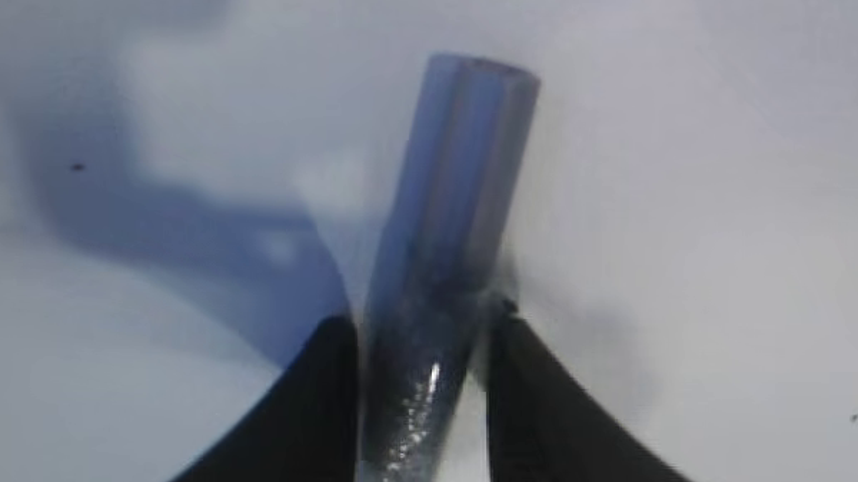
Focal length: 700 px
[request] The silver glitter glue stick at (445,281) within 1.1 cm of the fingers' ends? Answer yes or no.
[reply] no
